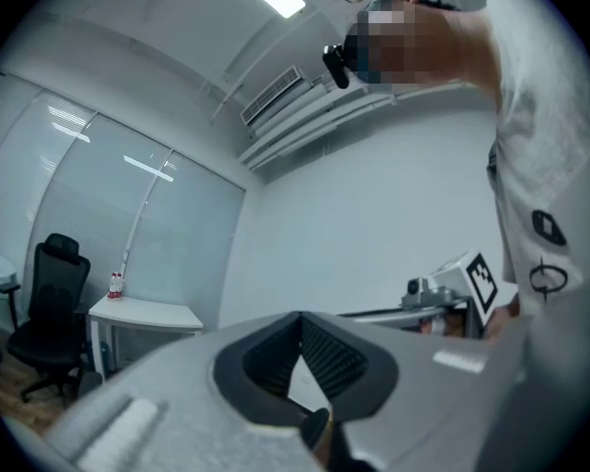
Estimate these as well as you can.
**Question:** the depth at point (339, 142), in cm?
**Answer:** approximately 173.6 cm

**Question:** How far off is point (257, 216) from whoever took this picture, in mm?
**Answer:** approximately 2322 mm

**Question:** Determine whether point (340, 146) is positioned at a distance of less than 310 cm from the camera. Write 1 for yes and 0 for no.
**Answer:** 1

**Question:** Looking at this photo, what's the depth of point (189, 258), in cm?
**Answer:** approximately 162.7 cm

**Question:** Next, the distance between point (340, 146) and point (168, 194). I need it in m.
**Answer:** approximately 2.189 m

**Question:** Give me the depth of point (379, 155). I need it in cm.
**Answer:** approximately 133.0 cm

